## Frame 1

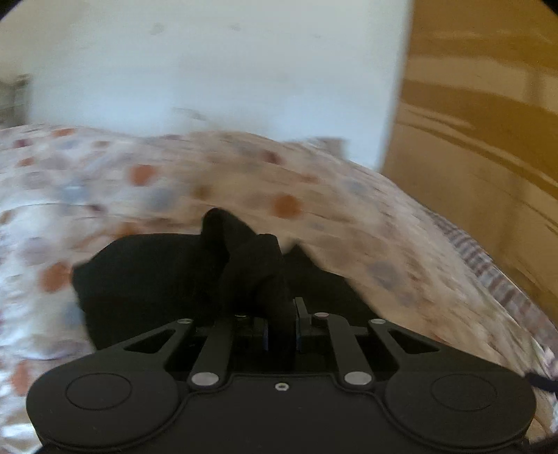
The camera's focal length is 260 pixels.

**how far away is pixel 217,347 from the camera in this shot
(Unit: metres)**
0.075

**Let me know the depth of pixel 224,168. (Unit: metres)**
0.519

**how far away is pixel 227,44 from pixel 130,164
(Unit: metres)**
0.993

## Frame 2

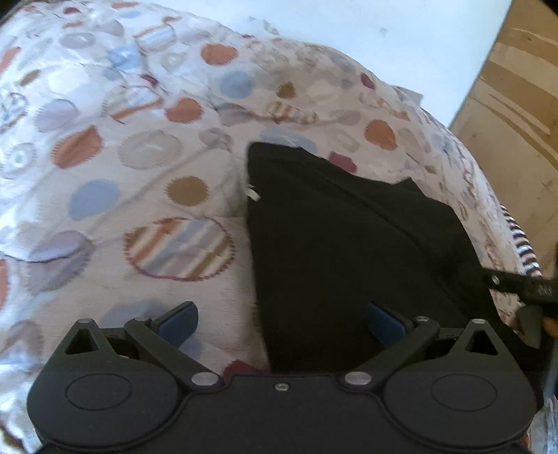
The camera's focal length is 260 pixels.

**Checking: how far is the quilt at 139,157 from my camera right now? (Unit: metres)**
0.217

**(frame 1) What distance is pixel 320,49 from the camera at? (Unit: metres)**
1.088

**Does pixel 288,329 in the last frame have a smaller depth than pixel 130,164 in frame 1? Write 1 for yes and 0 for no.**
1

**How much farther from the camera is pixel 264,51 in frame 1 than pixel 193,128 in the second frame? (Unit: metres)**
0.781

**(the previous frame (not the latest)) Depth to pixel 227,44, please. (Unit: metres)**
0.998

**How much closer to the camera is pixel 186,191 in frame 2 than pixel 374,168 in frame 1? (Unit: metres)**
1.293

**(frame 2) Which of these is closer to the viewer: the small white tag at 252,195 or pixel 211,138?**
small white tag at 252,195

